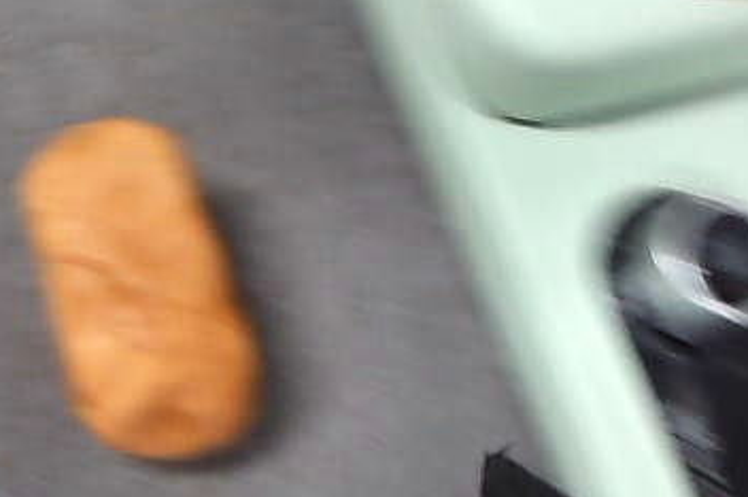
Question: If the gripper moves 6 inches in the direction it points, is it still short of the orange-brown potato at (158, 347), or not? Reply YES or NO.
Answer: NO

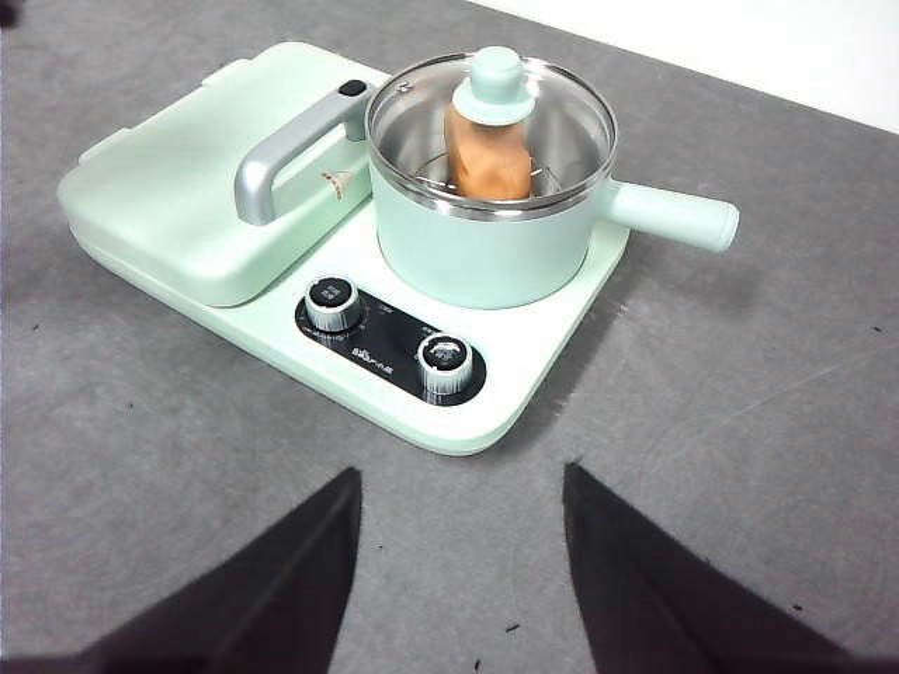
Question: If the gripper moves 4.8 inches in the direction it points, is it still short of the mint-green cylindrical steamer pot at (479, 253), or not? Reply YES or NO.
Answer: YES

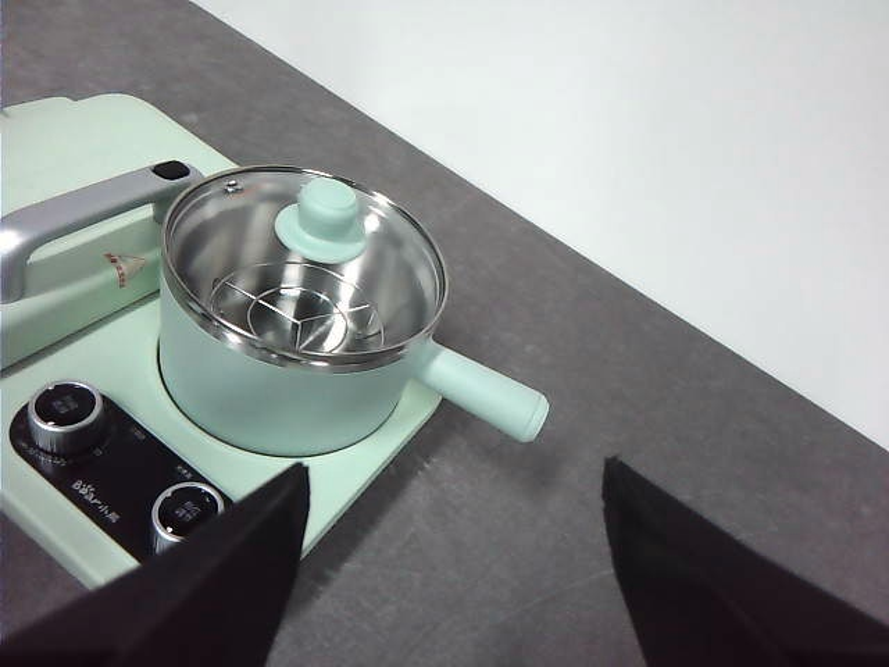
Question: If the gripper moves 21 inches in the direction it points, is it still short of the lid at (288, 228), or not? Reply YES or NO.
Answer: NO

